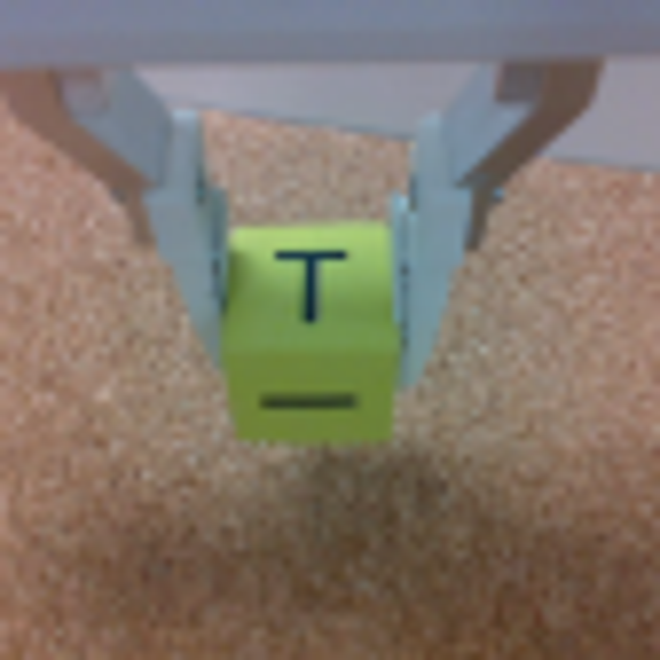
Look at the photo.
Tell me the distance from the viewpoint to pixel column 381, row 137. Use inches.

13.5

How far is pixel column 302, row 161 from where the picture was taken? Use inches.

13.1

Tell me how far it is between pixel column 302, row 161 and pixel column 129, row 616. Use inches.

7.6

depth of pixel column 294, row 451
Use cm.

23.3

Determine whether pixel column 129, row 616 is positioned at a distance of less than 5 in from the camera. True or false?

False.

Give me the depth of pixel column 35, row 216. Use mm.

304

